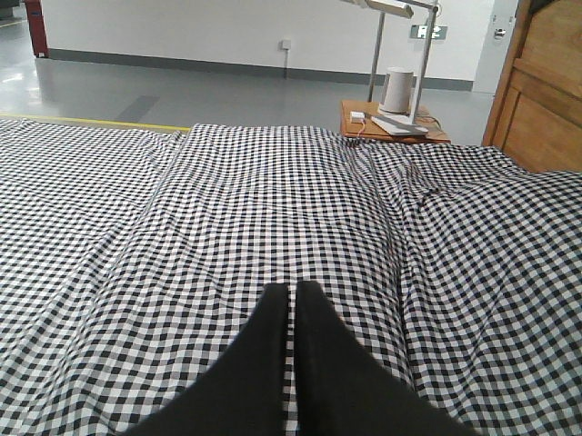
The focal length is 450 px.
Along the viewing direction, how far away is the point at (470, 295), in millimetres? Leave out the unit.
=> 779
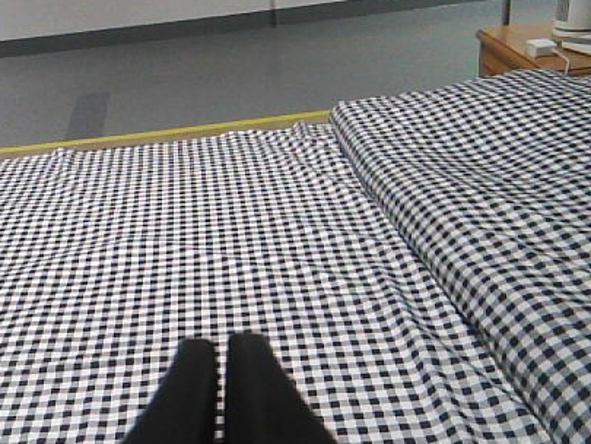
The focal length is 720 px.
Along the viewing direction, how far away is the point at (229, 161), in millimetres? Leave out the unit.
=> 1381
